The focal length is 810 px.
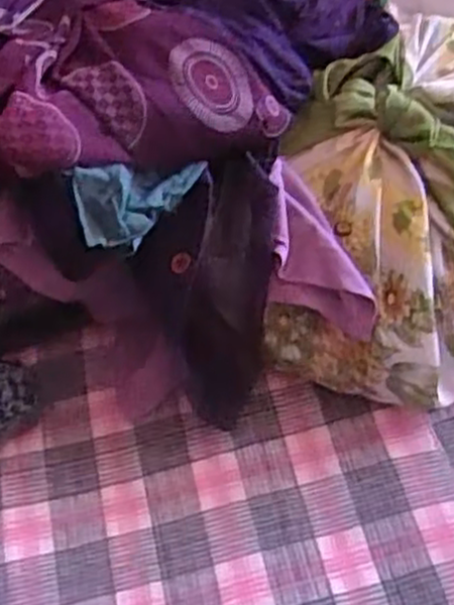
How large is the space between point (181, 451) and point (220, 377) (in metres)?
0.07

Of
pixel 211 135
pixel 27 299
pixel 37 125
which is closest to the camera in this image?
pixel 37 125

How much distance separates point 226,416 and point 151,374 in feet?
0.24

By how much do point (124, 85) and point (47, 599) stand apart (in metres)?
0.38

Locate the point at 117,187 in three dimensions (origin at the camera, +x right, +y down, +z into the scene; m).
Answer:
(-0.082, -0.087, 0.606)

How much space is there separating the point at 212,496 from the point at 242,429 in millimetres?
58

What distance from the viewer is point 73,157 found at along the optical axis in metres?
0.59

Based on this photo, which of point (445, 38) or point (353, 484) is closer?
point (353, 484)

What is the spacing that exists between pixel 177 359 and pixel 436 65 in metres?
0.34

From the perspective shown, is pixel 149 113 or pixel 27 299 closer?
pixel 149 113

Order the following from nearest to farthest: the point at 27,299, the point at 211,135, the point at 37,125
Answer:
the point at 37,125
the point at 211,135
the point at 27,299

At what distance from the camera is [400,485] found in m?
0.63

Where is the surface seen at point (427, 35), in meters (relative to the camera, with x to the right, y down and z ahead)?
(0.178, -0.237, 0.693)

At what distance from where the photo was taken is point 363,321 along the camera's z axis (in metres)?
0.64

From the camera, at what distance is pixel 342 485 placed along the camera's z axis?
0.64m

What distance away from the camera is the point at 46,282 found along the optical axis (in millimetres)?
676

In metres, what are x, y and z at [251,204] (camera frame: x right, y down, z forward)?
(0.020, -0.078, 0.637)

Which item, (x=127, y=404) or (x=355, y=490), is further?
(x=127, y=404)

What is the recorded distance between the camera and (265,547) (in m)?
0.62

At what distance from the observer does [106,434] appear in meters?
0.68

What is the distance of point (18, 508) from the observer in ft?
2.16

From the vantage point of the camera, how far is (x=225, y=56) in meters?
0.65

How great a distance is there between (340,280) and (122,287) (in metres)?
0.18
